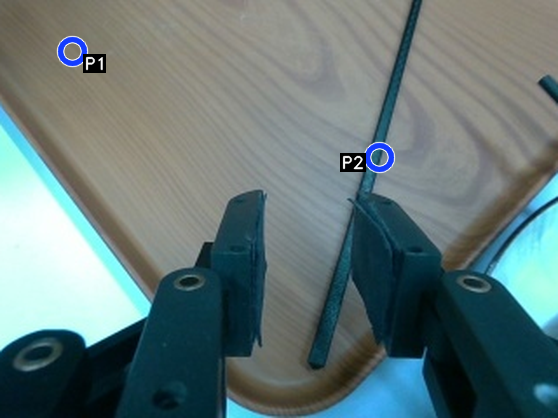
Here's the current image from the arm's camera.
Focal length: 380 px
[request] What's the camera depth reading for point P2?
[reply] About 0.166 m.
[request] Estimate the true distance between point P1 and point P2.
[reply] About 0.159 m.
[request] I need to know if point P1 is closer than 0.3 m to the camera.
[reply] Yes.
